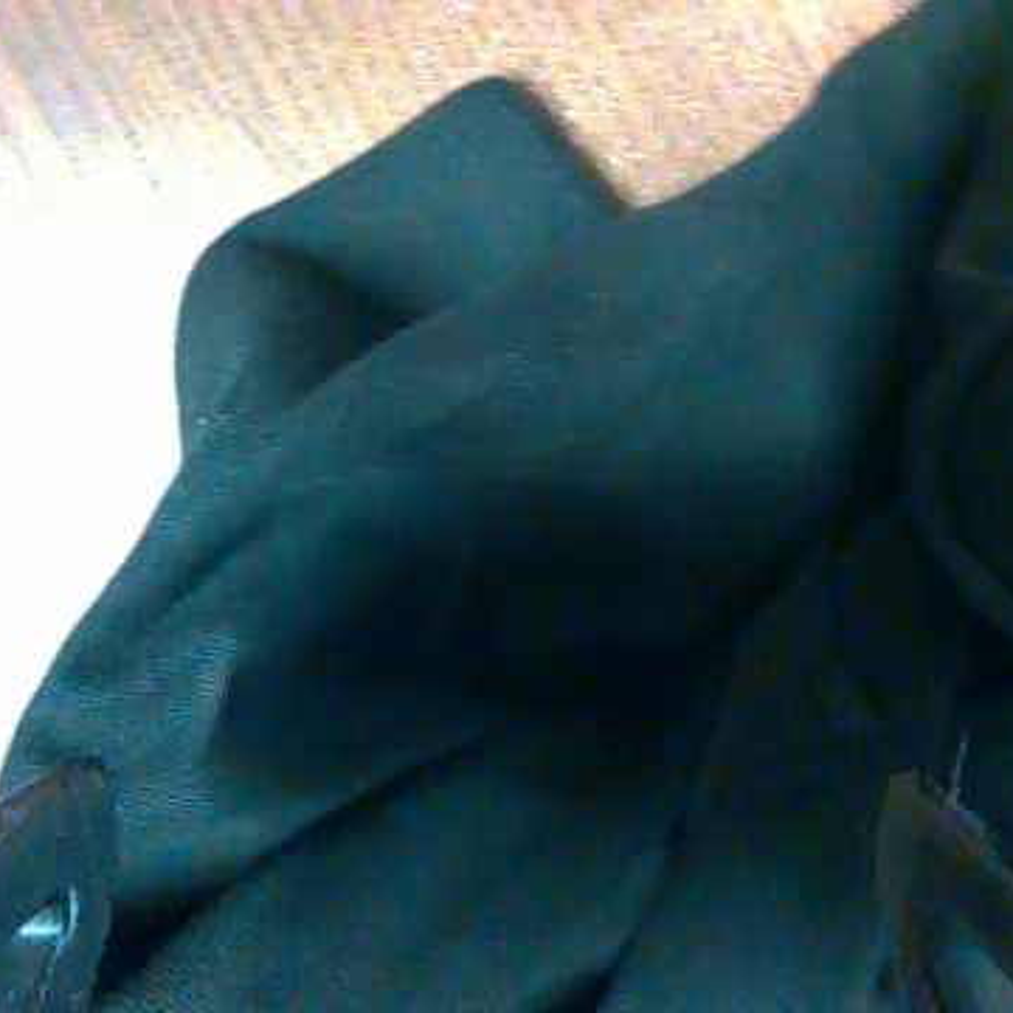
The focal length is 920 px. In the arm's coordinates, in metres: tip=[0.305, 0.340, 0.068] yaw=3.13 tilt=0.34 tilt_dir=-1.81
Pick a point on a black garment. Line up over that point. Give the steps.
Black garment: at (536, 634)
Spot straight below the gripper: (474, 691)
Gap right in the image ≈ 0.010 m
Gap up in the image ≈ 0.009 m
Image right, in the arm's axes = (cos(yaw), sin(yaw)) = (cos(3.13), sin(3.13)) = (-1.000, 0.012)
Image up, in the arm's axes = (-sin(yaw), cos(yaw)) = (-0.012, -1.000)
Move = gap right × image right + gap up × image up = 0.010 × (-1.000, 0.012) + 0.009 × (-0.012, -1.000) = (-0.010, -0.009) m
Target = tip + move = (0.305, 0.340) + (-0.010, -0.009) = (0.295, 0.331) m
Distance to move = √((-0.010)² + (-0.009)²) = 0.013 m
Lined up before moving (within 0.02 m)? 0.013 < 0.02, so yes
